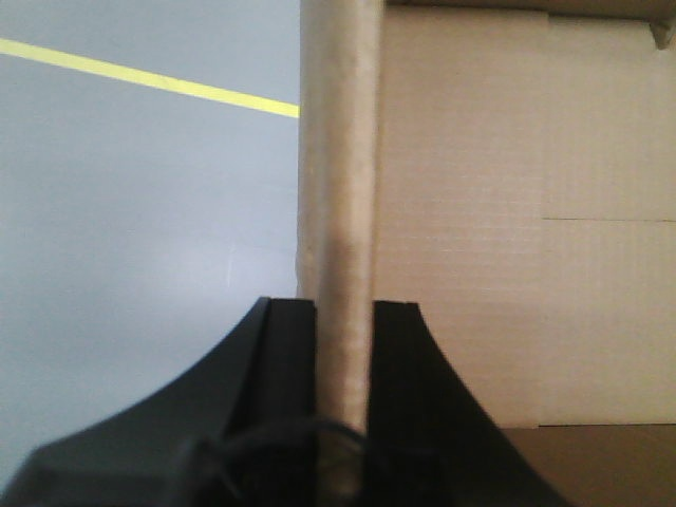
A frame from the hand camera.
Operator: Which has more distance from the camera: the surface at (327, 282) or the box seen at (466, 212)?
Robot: The box seen at (466, 212).
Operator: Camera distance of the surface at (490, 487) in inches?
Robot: 2.5 inches.
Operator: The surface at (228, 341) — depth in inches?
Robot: 3.8 inches.
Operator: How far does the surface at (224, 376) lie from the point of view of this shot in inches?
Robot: 3.3 inches.
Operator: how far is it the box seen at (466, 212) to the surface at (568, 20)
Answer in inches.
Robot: 5.9 inches.
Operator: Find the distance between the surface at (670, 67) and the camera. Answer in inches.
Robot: 12.5 inches.
